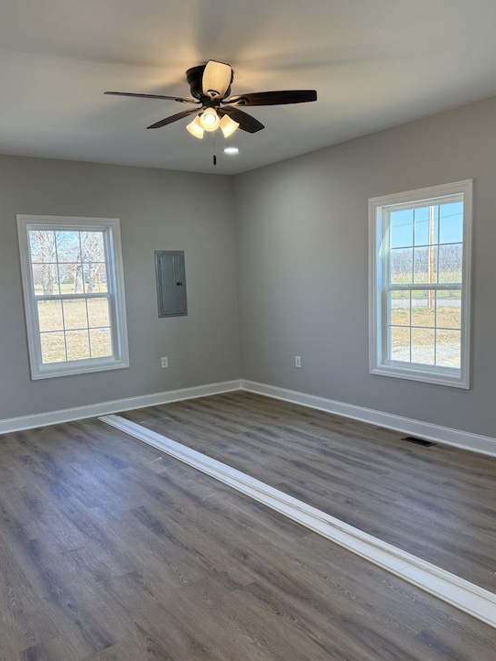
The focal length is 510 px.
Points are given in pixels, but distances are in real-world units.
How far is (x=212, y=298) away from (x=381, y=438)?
9.28 ft

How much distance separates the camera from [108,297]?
18.2ft

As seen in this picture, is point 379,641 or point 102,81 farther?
point 102,81

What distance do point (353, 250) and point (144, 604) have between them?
3.58 meters

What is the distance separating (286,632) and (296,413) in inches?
130

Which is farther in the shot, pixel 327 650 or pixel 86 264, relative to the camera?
pixel 86 264

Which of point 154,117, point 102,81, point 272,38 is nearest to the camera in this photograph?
point 272,38

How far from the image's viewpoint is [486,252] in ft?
12.3

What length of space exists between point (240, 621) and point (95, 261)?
4.25 meters

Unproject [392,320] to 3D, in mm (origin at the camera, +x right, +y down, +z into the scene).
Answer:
(1326, -86, 4647)

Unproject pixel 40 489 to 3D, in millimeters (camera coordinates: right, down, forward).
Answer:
(-1451, 1113, 3529)

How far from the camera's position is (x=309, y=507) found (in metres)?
3.04

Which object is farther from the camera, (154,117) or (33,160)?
(33,160)

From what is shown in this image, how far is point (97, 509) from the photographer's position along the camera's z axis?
3.17 m

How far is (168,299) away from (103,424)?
161 centimetres

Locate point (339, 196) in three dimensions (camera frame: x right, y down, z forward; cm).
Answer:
(88, -129, 491)

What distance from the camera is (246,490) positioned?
336cm

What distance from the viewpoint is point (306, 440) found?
435cm

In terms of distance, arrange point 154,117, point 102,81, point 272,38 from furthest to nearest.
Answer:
point 154,117 → point 102,81 → point 272,38

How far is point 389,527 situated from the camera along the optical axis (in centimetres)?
277

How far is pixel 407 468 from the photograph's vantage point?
363 centimetres

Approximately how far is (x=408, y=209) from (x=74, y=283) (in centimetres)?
339

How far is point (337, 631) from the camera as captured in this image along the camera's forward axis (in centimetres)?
198
